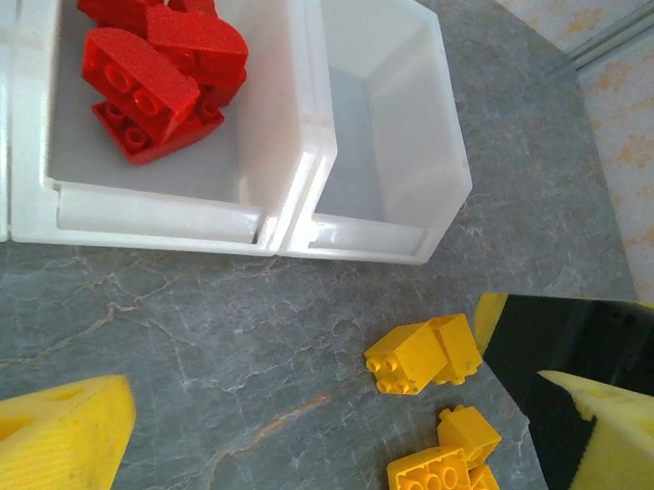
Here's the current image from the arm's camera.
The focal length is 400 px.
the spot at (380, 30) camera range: 30 cm
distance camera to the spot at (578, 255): 49 cm
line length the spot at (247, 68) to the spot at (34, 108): 15 cm
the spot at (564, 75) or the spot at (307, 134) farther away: the spot at (564, 75)
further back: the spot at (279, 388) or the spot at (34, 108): the spot at (279, 388)
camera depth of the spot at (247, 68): 26 cm
